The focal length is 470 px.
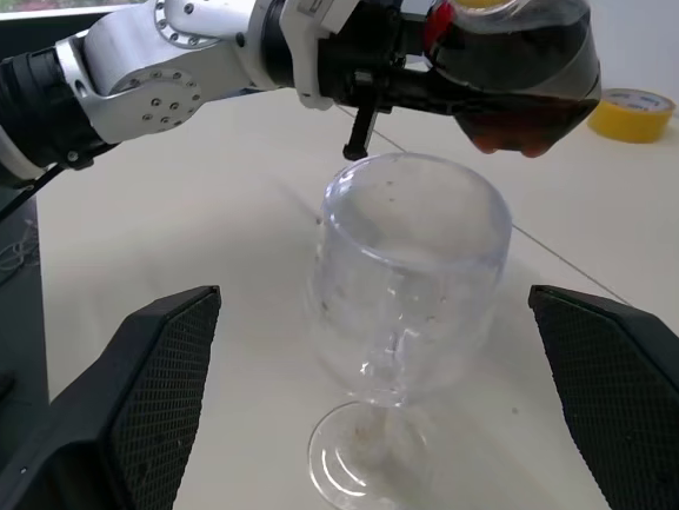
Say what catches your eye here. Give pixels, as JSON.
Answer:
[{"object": "drink", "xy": [523, 75]}]

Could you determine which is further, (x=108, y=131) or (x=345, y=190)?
(x=108, y=131)

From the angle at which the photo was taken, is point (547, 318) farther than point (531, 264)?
No

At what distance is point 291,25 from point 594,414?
200mm

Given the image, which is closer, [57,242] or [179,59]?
[179,59]

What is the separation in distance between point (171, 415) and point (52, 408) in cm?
1.9

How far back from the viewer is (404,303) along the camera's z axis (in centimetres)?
14.6

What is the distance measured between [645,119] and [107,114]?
599 millimetres

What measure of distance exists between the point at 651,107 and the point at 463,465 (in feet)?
1.789

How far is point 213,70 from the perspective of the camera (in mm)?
251

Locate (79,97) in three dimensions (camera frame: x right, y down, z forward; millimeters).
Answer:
(-139, -84, 242)

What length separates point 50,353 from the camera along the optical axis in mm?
308

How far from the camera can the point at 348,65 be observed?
0.237 meters

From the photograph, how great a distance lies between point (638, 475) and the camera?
0.069m

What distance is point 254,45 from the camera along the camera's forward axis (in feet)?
0.781

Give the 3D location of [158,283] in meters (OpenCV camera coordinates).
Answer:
(-0.144, 0.023, 0.363)

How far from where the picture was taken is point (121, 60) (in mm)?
238

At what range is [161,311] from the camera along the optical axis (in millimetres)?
79
